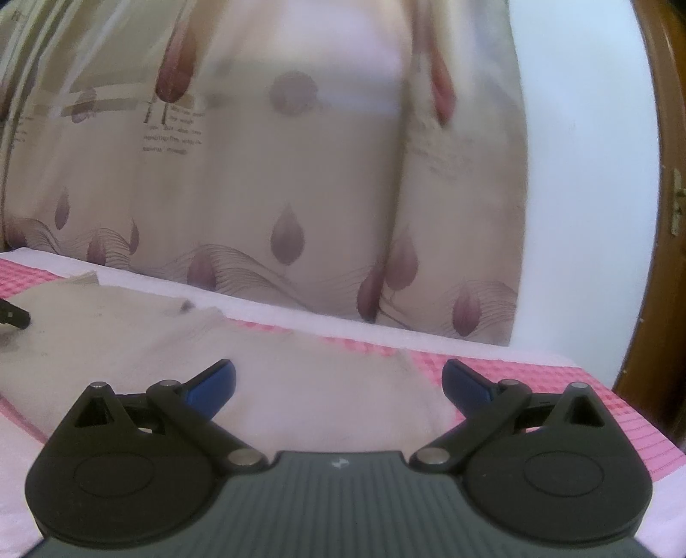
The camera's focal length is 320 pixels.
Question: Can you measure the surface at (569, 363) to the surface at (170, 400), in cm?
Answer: 58.7 cm

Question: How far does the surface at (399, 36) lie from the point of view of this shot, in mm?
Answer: 389 mm

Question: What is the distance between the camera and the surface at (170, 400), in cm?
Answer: 7.3 cm

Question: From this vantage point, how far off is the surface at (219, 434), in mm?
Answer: 63 mm

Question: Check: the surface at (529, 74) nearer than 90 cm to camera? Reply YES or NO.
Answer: YES

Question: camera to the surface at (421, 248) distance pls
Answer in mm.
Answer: 436 mm

